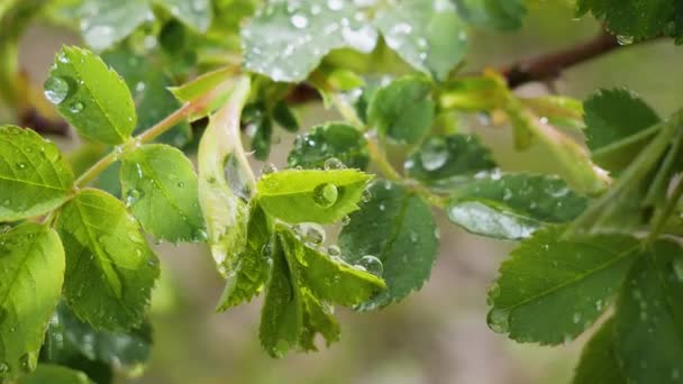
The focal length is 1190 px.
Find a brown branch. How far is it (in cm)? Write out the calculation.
Position in the image: (511, 72)
Endpoints: (26, 126), (619, 45)
Span in pixels = √((619 − 26)² + (126 − 45)²) = 599 px
True span ≈ 9.0 cm
Distance from the camera = focal length × true span / span in pixels = 1190 × 9.0 / 599 = 17.9 cm
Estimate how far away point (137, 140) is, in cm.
13.5
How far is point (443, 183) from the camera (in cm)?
15.0
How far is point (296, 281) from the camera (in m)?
0.123
